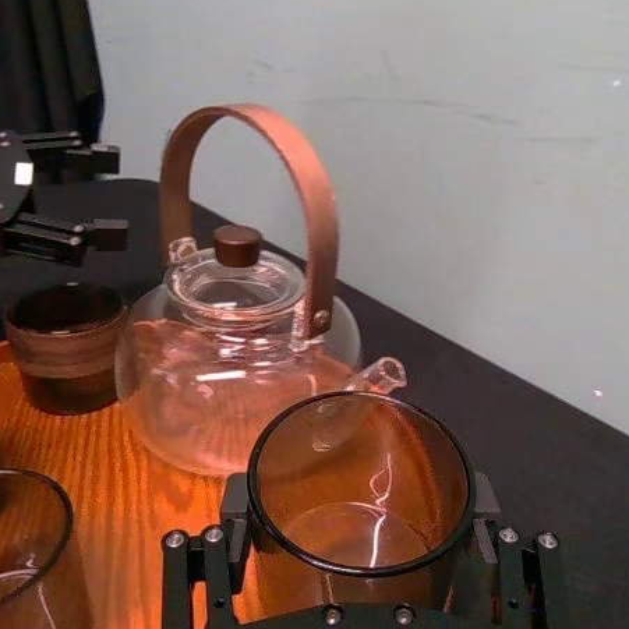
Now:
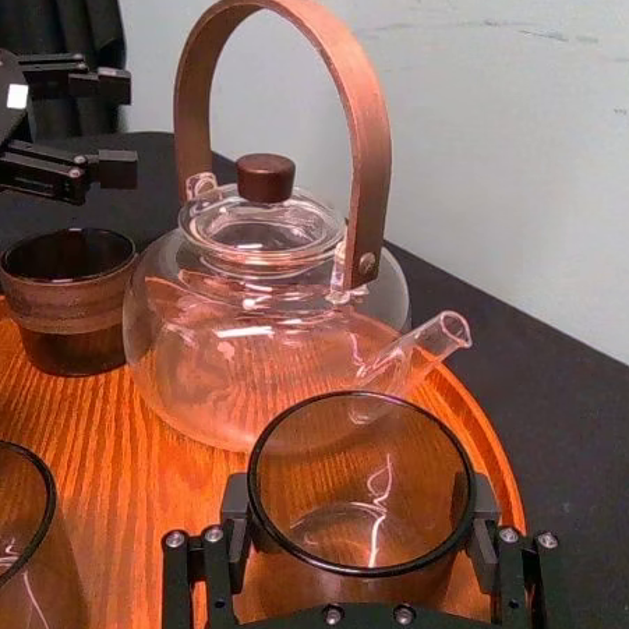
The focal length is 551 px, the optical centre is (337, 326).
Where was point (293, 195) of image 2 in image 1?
[260, 258]
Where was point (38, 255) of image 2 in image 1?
[36, 308]
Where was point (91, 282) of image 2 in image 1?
[87, 333]
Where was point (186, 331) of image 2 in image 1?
[170, 374]
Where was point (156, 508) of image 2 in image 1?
[147, 527]
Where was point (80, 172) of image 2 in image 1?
[79, 240]
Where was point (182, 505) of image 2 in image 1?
[168, 523]
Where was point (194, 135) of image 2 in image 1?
[176, 209]
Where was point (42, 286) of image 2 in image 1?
[44, 337]
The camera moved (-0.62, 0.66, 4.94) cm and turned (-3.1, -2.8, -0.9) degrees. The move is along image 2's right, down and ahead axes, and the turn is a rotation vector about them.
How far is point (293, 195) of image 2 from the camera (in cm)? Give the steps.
In image 1: (260, 258)
Lens distortion: small
With the camera's turn undone = (260, 258) rotated by (3.1, 2.8, 0.9) degrees = (288, 227)
Disparity in y = 227 - 195 = 32 px
Pixels from centre = 227 - 326 = -99 px
Depth = (focal length · move down - pixels from centre · move ahead) / disparity = (551 · 0.66 - (-99) · 4.94) / 32 = (363.66 - (-489.06)) / 32 = 852.72 / 32 = 26.6 cm
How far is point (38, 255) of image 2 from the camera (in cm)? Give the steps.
In image 1: (36, 308)
Lens distortion: small
With the camera's turn undone = (36, 308) rotated by (3.1, 2.8, 0.9) degrees = (70, 274)
Disparity in x = 70 - 38 = 32 px
Pixels from centre = 70 - 337 = -267 px
Depth = (focal length · move right - pixels from centre · move ahead) / disparity = (551 · (-0.62) - (-267) · 4.94) / 32 = (-341.62 - (-1318.98)) / 32 = 977.36 / 32 = 30.5 cm
